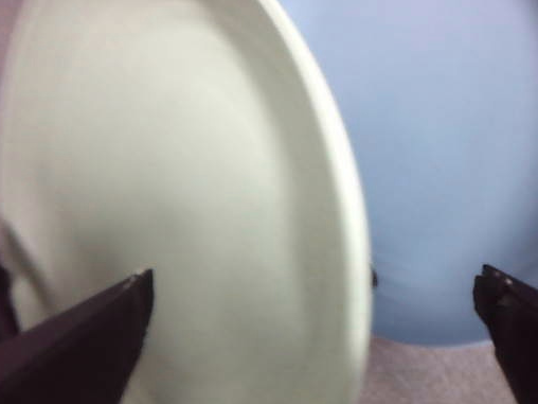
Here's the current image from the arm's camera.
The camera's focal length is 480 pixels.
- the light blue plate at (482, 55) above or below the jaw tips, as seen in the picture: above
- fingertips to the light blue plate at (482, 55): 6.6 centimeters right; 5.2 centimeters up; 9.6 centimeters forward
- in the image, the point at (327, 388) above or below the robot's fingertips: below
